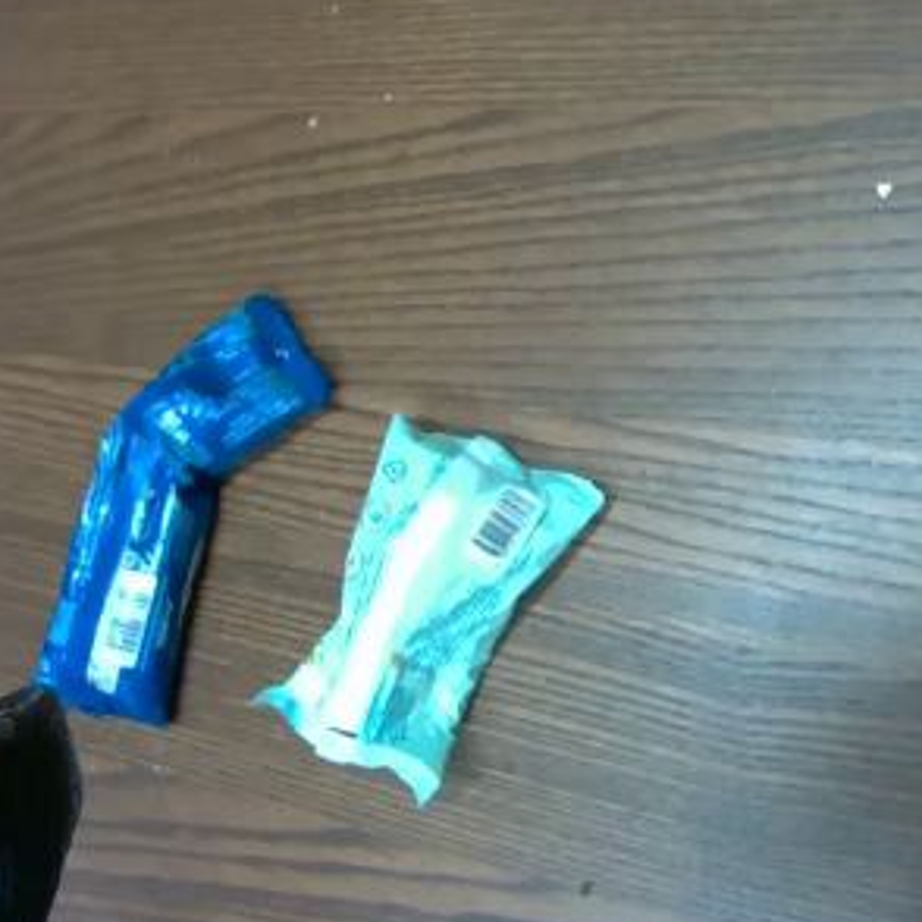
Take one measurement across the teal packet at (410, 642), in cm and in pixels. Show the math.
Real size ≈ 12.0 cm
Endpoints: (351, 765), (504, 448)
Apparent size = √((504 - 351)² + (765 - 448)²) = 352 px
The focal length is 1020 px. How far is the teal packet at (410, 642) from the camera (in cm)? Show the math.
Distance from the camera = focal length · real size / apparent size = 1020 · 12.0 / 352 = 34.8 cm
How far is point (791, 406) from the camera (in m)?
0.353
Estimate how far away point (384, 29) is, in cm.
43.9
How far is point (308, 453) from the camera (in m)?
0.414
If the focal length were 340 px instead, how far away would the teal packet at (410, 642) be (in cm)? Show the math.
Distance from the camera = focal length · real size / apparent size = 340 · 12.0 / 352 = 11.6 cm
